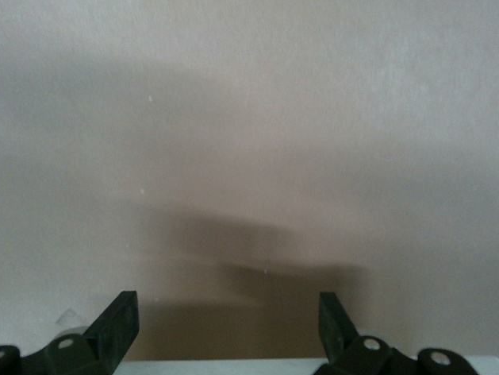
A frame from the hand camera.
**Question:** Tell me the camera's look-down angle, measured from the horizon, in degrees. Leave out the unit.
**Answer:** 71

